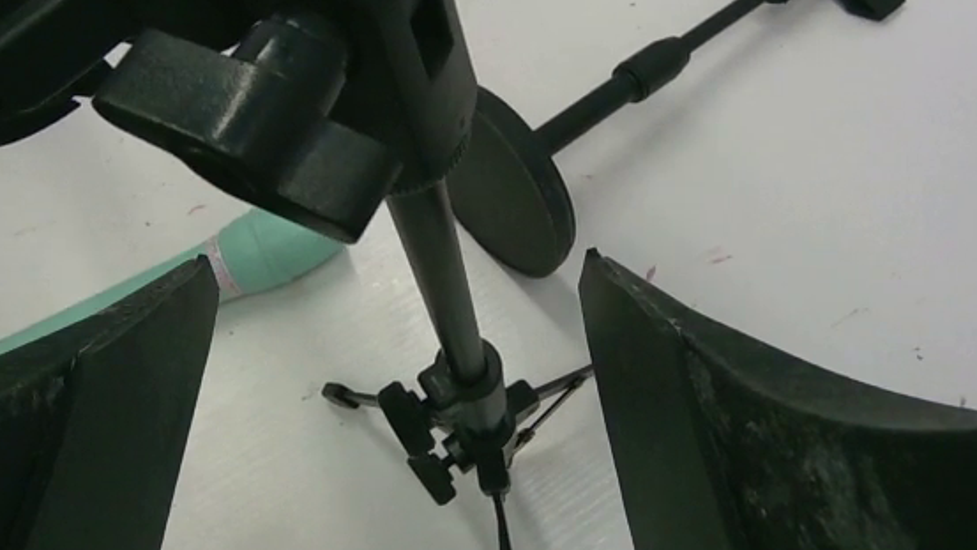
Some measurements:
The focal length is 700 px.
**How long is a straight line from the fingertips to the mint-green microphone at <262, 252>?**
23.4 centimetres

